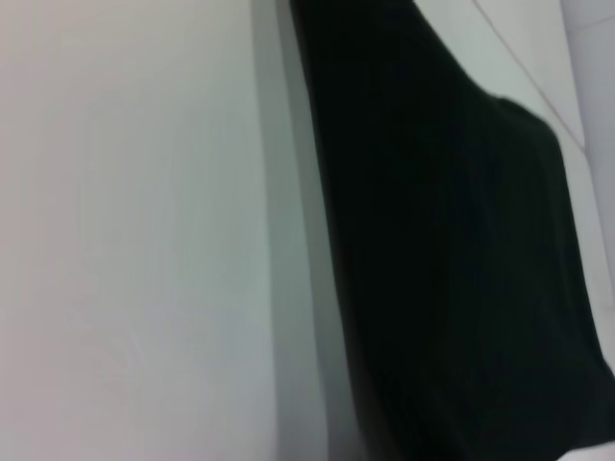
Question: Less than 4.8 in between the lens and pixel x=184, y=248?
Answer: No

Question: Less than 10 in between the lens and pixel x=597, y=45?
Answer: No

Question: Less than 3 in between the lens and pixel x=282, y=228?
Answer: No

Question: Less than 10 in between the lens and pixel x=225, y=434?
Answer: Yes

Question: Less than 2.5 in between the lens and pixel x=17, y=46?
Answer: No

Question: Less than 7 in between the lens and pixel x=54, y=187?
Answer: Yes

